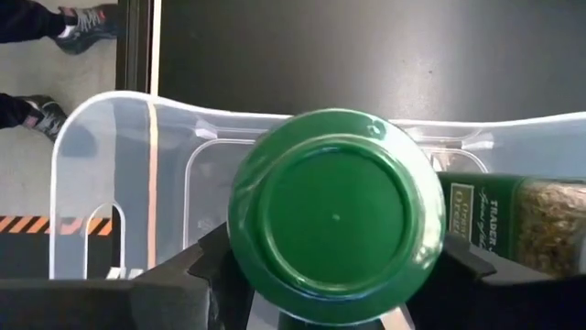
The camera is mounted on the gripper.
For this image, determine the depth of the spot at column 349, row 26. 17.0 centimetres
What is the distance between the camera and the spot at column 285, row 43? 17.2 centimetres
The spot at column 84, row 163 or the green-lidded jar located at column 334, row 215: which one is nearer the camera? the green-lidded jar located at column 334, row 215
So how far away from us is the spot at column 56, row 221 in this picture? 9.6 centimetres
